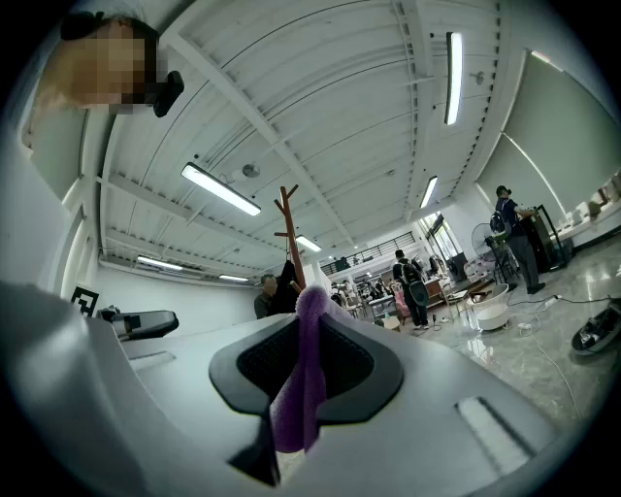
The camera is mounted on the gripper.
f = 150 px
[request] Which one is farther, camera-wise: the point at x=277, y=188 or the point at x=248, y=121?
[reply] the point at x=277, y=188
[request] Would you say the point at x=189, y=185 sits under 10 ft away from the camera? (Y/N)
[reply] Y
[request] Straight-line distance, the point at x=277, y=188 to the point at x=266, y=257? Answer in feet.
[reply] about 9.2 ft
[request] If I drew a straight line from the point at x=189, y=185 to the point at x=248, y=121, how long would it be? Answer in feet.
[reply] about 4.1 ft
